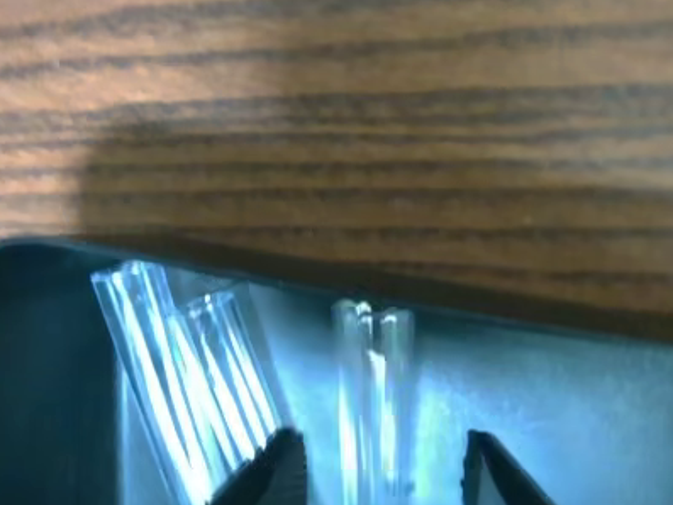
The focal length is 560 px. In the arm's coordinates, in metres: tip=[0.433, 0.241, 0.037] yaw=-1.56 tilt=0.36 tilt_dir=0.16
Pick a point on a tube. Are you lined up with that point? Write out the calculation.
Tube: at (372, 348)
Spot straight below the gripper: (411, 358)
Offset right in the image ~ -0.010 m
Offset up in the image ~ 0.003 m
Image right, in the arm's axes = (cos(yaw), sin(yaw)) = (cos(-1.56), sin(-1.56)) = (0.011, -1.000)
Image up, in the arm's axes = (-sin(yaw), cos(yaw)) = (1.000, 0.011)
Move = offset right * image right + offset up * image up = -0.010 * (0.011, -1.000) + 0.003 * (1.000, 0.011) = (0.003, 0.010) m
Goal = tip + move = (0.433, 0.241) + (0.003, 0.010) = (0.436, 0.251) m
Distance to move = sqrt(0.003**2 + 0.010**2) = 0.010 m
Lined up (within 0.02 m)? 0.010 < 0.02, so yes
